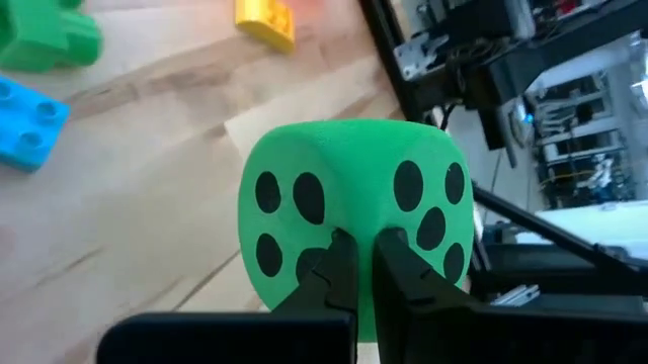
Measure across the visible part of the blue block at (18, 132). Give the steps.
Physical size: about 3.4 cm
Opposite edges: (5, 162), (36, 92)
Apparent size = sqrt((36 - 5)^2 + (162 - 92)^2) = 77 px
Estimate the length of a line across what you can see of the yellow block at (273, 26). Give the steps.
Physical size: about 5.3 cm
Opposite edges: (237, 26), (294, 26)
Apparent size = 294 - 237 = 57 px
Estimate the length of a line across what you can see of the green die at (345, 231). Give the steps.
Physical size: about 10.0 cm
Opposite edges: (239, 231), (473, 231)
Apparent size = 473 - 239 = 234 px
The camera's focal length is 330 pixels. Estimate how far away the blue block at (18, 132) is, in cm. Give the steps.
Distance from the camera = focal length * physical size / apparent size = 330 * 3.4 / 77 = 14.6 cm
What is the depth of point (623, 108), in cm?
367.8
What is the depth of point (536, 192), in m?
4.247
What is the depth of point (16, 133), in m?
0.140
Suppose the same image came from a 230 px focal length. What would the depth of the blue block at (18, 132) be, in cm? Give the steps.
Distance from the camera = focal length * physical size / apparent size = 230 * 3.4 / 77 = 10.2 cm
